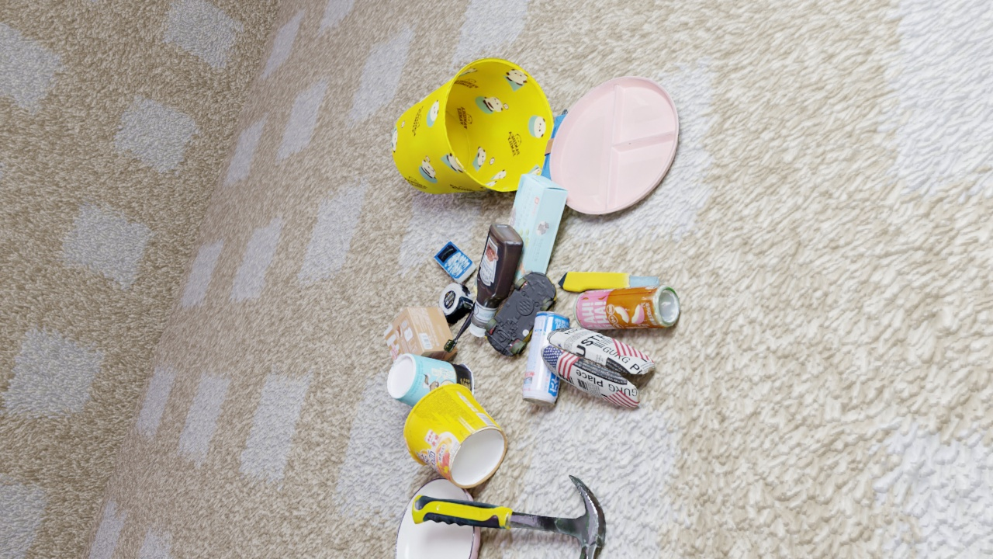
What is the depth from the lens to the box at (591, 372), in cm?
98.0
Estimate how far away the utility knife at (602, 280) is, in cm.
105.4
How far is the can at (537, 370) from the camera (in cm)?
106.9
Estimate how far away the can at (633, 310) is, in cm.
98.4
